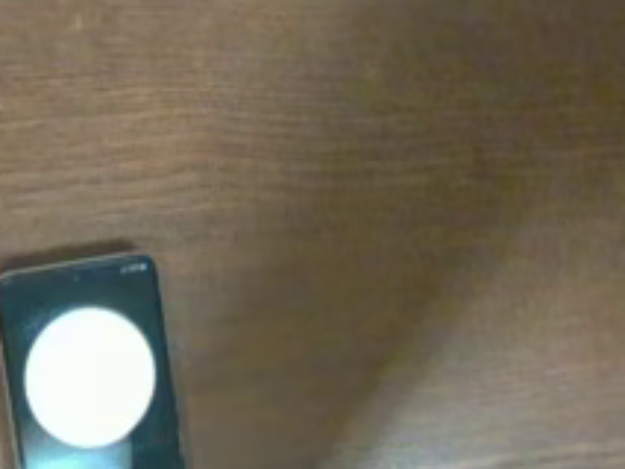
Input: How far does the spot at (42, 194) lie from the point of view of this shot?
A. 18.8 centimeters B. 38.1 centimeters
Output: B. 38.1 centimeters
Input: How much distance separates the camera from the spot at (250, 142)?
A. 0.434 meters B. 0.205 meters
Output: A. 0.434 meters
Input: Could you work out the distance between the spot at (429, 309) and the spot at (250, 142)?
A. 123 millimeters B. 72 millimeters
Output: A. 123 millimeters
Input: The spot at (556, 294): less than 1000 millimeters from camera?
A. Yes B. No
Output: A. Yes
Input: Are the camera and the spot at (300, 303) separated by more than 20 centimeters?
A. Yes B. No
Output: A. Yes
